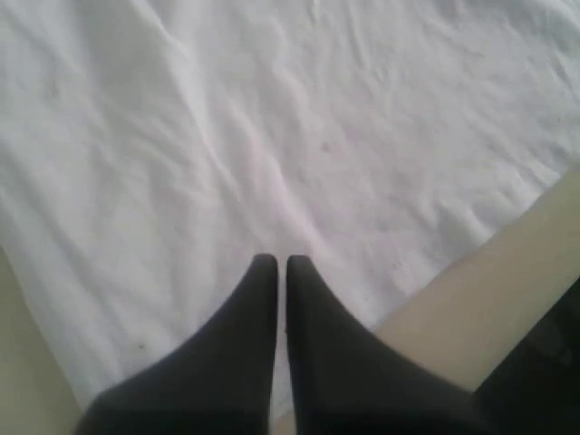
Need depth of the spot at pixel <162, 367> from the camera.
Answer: About 6.6 centimeters
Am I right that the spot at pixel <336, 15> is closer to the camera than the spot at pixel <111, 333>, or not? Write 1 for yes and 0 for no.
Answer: 0
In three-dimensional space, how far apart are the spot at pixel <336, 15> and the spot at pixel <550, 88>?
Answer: About 13.9 centimeters
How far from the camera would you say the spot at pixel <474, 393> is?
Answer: About 23.3 centimeters
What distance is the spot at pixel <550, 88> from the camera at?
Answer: About 27.0 centimeters
